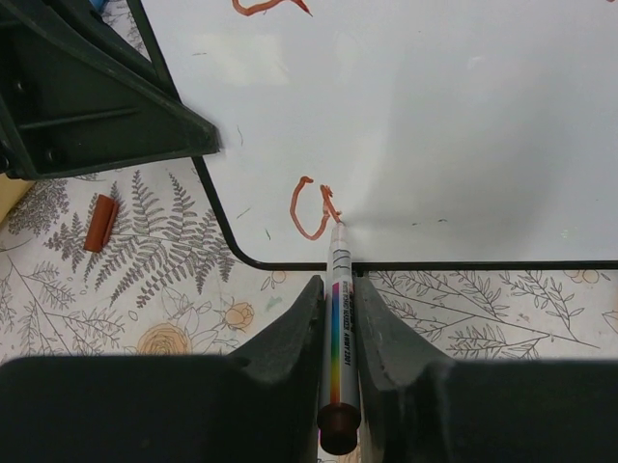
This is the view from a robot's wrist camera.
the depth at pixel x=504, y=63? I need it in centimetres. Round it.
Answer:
Approx. 15 cm
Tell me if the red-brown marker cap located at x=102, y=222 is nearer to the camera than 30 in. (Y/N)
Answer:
Y
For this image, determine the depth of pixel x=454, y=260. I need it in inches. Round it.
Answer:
Approx. 8 in
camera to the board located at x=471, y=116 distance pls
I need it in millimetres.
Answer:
Approx. 167 mm
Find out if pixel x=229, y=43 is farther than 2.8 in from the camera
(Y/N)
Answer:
Y
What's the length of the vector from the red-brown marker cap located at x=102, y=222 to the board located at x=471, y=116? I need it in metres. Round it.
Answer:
Approx. 0.26 m
